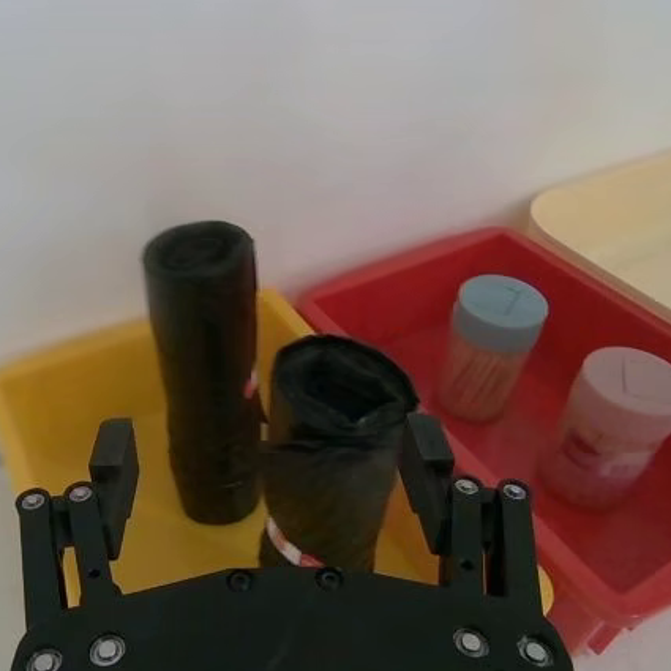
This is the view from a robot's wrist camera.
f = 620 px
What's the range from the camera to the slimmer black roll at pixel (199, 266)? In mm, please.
about 253 mm
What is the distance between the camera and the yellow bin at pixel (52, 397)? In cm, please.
about 35.7 cm
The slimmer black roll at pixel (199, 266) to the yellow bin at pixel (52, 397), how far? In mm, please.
about 150 mm
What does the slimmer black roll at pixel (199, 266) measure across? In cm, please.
about 4.1 cm
